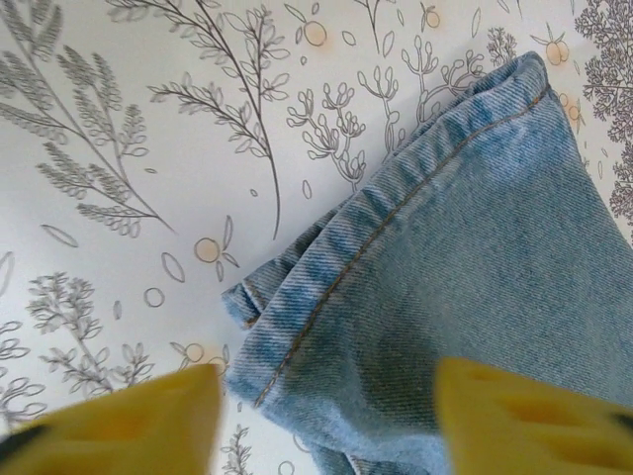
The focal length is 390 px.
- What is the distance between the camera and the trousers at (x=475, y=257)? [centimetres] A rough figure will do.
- 15 centimeters
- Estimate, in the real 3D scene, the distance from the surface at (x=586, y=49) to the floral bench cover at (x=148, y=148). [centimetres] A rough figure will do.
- 21 centimeters
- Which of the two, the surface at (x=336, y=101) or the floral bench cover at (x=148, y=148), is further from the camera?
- The surface at (x=336, y=101)
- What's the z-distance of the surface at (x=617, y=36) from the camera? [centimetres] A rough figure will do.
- 20 centimeters
